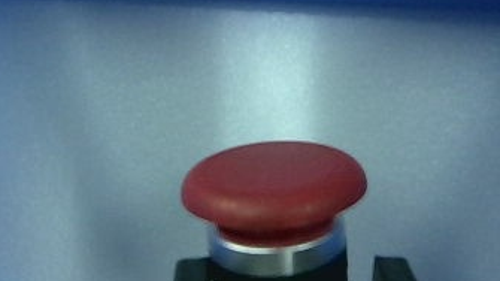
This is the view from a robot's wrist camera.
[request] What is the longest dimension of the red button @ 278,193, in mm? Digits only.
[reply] 38
